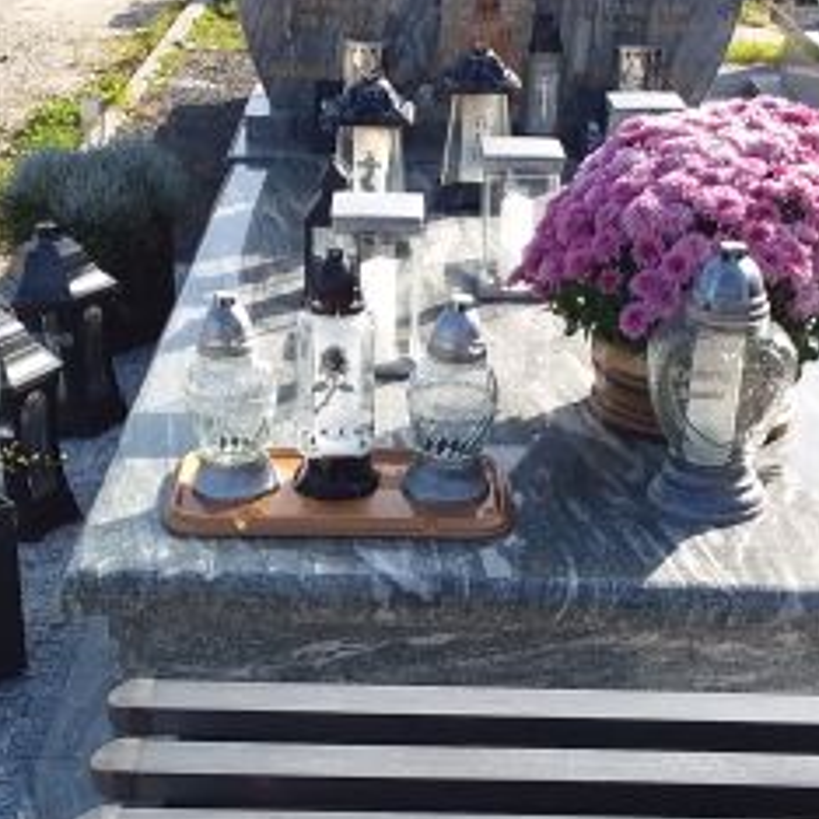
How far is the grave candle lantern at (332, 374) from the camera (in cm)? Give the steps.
Edges: (338, 246), (338, 505)
Actual span ≈ 31.8 cm
Span in the image = 505 − 246 = 259 px
Focal length ≈ 1810 px
Depth = focal length × actual span / span in the image = 1810 × 31.8 / 259 = 222.2 cm
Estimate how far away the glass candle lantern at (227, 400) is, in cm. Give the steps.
Edges: (230, 292), (233, 507)
Actual span ≈ 27.3 cm
Span in the image = √((233 − 230)² + (507 − 292)²) = 215 px
Depth = focal length × actual span / span in the image = 1810 × 27.3 / 215 = 229.8 cm
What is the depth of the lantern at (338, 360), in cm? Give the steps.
Edges: (338, 247), (338, 504)
Actual span ≈ 31.6 cm
Span in the image = 504 − 247 = 257 px
Depth = focal length × actual span / span in the image = 1810 × 31.6 / 257 = 222.6 cm
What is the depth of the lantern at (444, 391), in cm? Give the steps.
Edges: (454, 297), (448, 513)
Actual span ≈ 25.9 cm
Span in the image = √((454 − 448)² + (513 − 297)²) = 216 px
Depth = focal length × actual span / span in the image = 1810 × 25.9 / 216 = 217.0 cm
